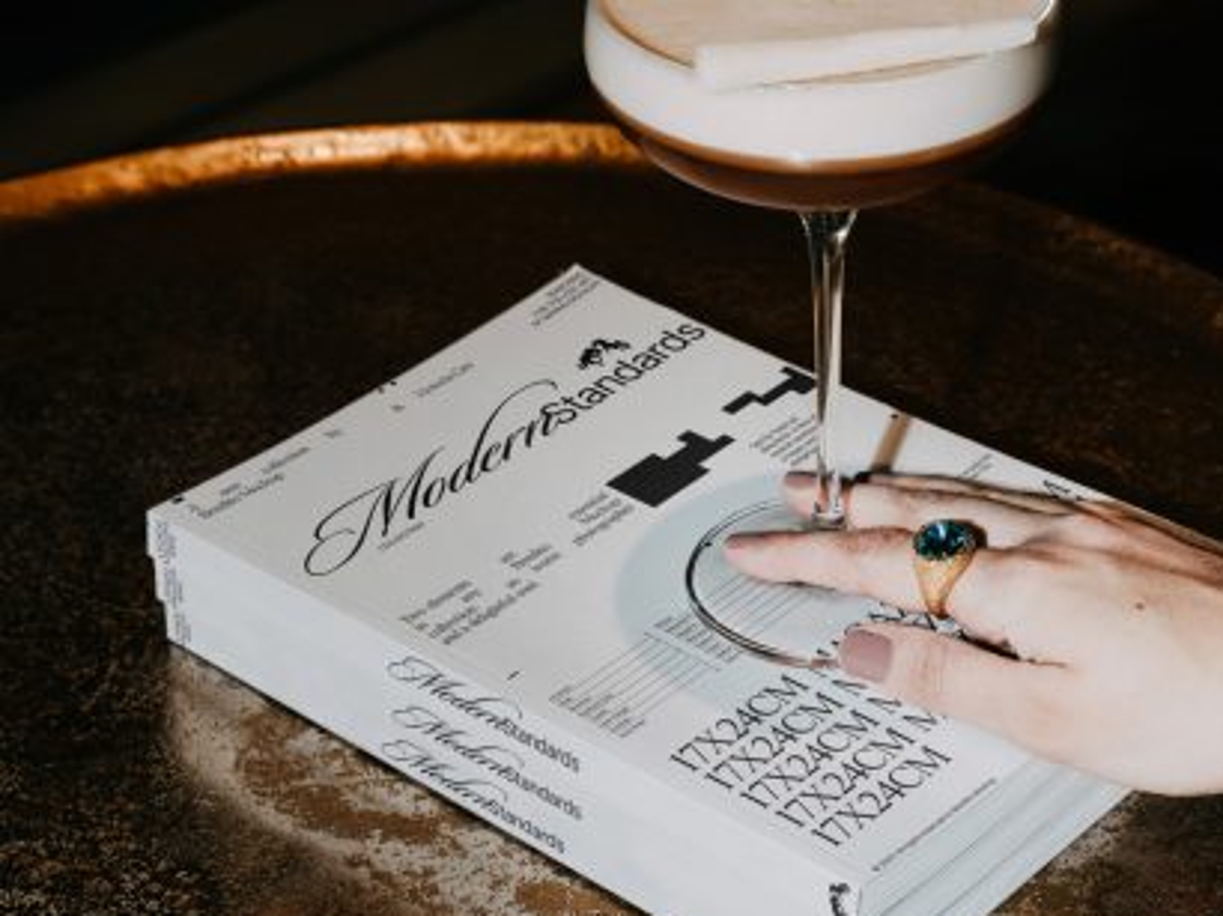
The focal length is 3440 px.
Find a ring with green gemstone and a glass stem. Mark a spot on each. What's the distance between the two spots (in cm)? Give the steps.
Ring with green gemstone: at (944, 559), depth ~ 91.4 cm
Glass stem: at (827, 350), depth ~ 94.7 cm
Offset in the image plane ~ 6.4 cm
Depth offset = 94.7 - 91.4 = 3.3 cm
Straight-line distance = sqrt(offset in the image plane**2 + depth offset**2) = sqrt(6.4**2 + 3.3**2) = 7.2 cm
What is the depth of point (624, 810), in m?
0.875
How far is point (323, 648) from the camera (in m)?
0.927
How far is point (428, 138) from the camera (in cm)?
121.8
